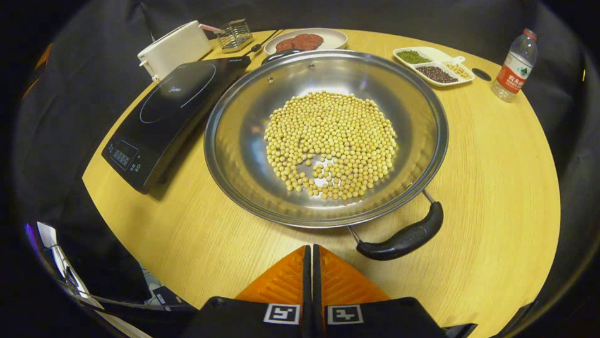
From this vantage point, how far off is point (190, 281) (inches)? Reply in plain English.
It's about 7.2 inches away.

Range to point (434, 96) (inches)? Reply in plain English.
It's about 6.9 inches away.

Give me the depth of point (237, 63). Report lengths in inches. Reply in plain English.
Somewhere near 13.1 inches.

Which of the two, point (387, 145) or point (303, 49), is further from the camera? Reply in plain English.
Point (303, 49) is further.

Depth to point (234, 247), please. Report lengths in inches. Reply in plain English.
Its depth is about 8.0 inches.

Depth of point (436, 104) from the viewer (inches)? Reply in plain English.
Roughly 6.8 inches.

how far is point (303, 49) from point (387, 145) in real life
Report lengths in inches. Reply in plain English.
Around 13.4 inches, point to point.

